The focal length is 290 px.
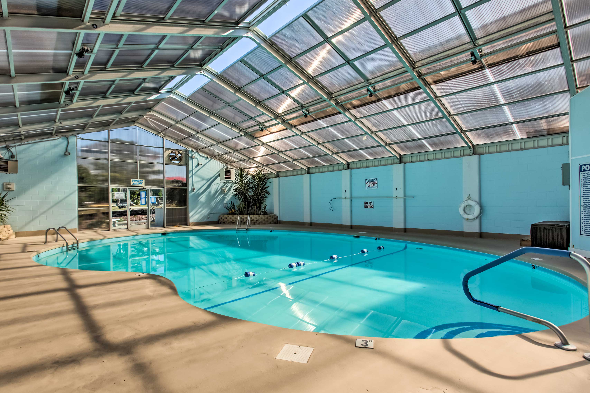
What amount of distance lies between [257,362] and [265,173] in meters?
15.3

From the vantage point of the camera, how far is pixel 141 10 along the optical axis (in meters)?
5.42

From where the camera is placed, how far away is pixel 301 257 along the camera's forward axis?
312 inches

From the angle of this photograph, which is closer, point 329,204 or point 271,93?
point 271,93

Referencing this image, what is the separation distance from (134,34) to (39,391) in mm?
5989

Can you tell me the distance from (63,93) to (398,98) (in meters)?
8.75

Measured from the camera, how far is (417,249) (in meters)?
8.65

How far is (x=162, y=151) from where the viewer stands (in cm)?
1440

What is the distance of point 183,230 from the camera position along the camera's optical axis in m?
12.8

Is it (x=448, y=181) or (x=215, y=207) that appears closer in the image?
(x=448, y=181)

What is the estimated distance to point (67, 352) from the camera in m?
2.21

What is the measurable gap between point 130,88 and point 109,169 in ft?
17.4

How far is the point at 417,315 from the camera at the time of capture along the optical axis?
12.7 feet

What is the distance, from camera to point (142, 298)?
136 inches

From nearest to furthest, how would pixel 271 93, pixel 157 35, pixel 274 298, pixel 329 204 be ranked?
pixel 274 298, pixel 157 35, pixel 271 93, pixel 329 204

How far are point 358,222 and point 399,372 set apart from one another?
1141cm

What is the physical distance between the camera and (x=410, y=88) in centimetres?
805

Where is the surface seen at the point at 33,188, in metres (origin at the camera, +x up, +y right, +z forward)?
(0.27, -9.64, 10.92)

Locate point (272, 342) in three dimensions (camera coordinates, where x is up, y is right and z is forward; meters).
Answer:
(-1.17, -0.18, 2.31)

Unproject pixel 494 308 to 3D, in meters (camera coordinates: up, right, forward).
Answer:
(-1.05, 1.87, 2.72)

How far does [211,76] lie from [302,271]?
21.1 ft

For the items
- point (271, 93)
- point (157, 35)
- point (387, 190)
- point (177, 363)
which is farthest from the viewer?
point (387, 190)

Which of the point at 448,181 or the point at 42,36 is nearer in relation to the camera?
the point at 42,36
